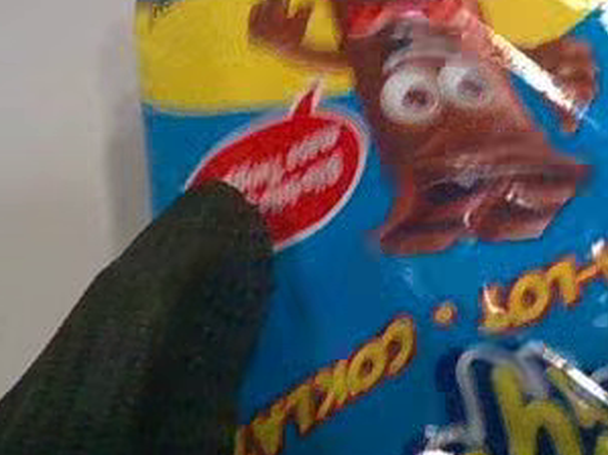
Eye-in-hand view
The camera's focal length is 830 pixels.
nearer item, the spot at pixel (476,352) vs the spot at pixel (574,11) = the spot at pixel (476,352)
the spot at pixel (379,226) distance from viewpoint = 10.2 centimeters
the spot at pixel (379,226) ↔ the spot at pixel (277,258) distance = 1.4 centimeters
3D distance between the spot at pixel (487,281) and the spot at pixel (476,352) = 0.9 centimeters
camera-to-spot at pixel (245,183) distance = 11.2 centimeters
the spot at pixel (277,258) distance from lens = 10.6 centimeters
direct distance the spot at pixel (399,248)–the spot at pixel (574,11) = 4.4 centimeters
